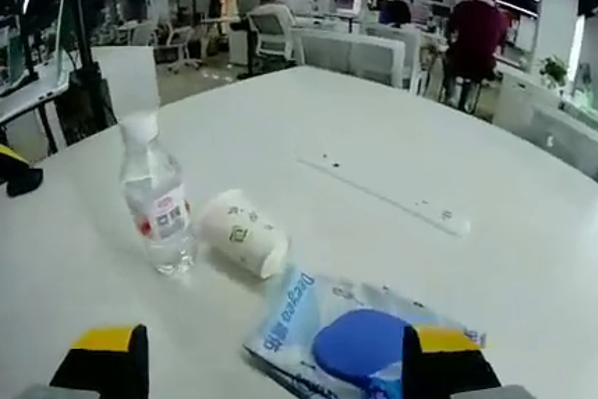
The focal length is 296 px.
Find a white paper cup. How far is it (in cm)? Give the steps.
Position in the image: (244, 235)
Edges: (225, 257), (263, 215)
Size in pixels = sqrt((263 - 225)**2 + (257 - 215)**2) = 57 px
Physical size ~ 6.0 cm
Distance from the camera = focal length * physical size / size in pixels = 296 * 6.0 / 57 = 31.2 cm
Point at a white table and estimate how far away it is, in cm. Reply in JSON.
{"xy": [495, 179], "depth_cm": 47.5}
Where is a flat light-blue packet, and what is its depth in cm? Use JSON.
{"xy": [286, 318], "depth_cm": 25.7}
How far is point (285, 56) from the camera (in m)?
2.598
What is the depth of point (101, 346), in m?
0.081
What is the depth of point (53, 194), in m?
0.446
